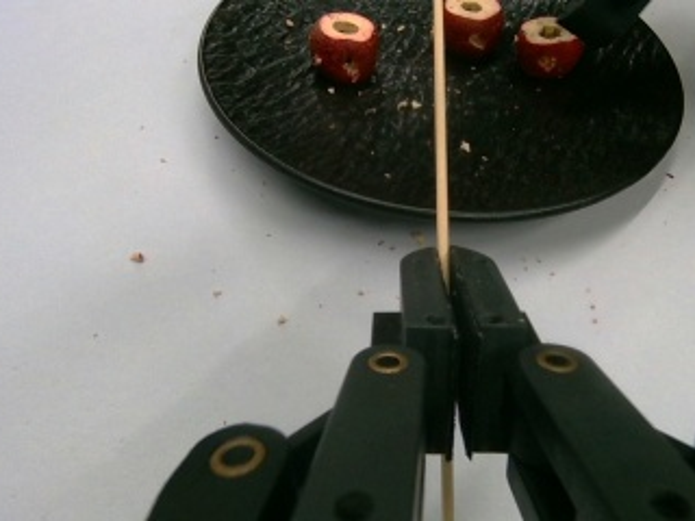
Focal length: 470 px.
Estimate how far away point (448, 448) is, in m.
0.082
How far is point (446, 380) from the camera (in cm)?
7.9
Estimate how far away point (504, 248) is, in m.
0.172
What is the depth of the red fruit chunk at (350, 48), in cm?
19.6
